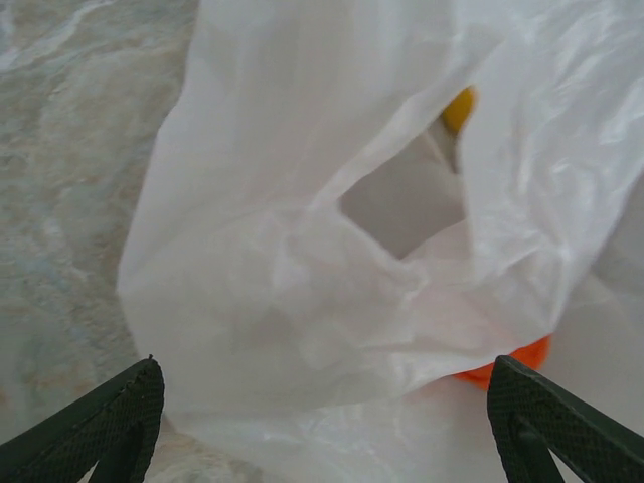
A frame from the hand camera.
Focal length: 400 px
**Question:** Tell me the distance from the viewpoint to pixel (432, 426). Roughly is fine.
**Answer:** 0.20 meters or so.

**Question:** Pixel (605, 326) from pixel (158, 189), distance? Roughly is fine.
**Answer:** ~0.29 meters

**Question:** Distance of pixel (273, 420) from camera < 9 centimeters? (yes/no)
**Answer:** no

